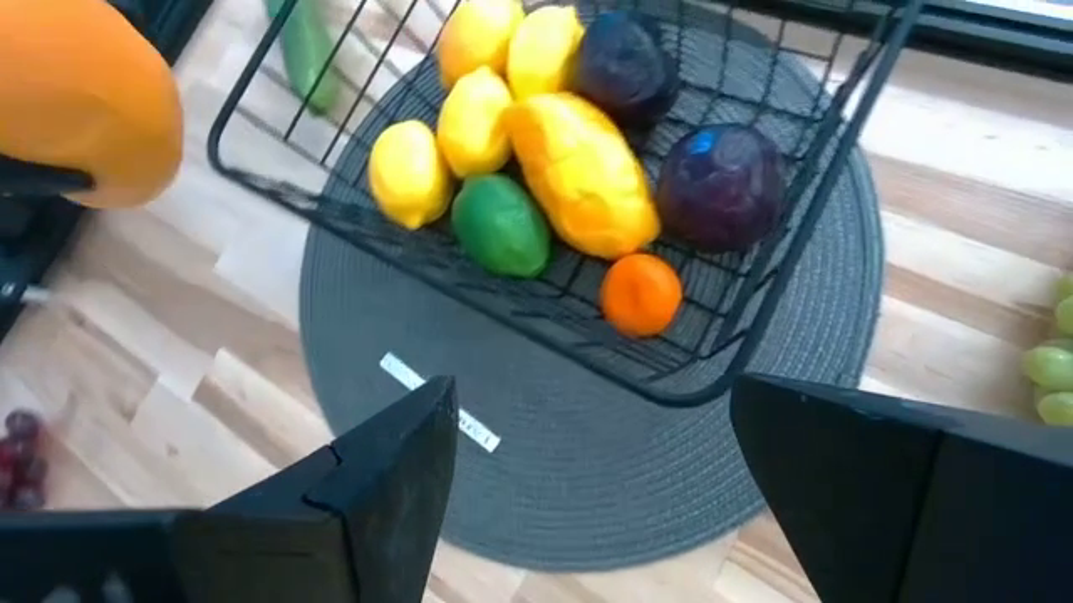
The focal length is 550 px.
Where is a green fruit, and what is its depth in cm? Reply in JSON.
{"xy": [500, 225], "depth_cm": 30.6}
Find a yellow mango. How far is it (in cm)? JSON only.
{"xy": [577, 168], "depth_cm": 29.1}
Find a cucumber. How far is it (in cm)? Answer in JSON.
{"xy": [302, 41], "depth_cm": 41.7}
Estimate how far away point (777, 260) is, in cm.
30.6
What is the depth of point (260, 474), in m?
0.371
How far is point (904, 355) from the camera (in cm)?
27.9
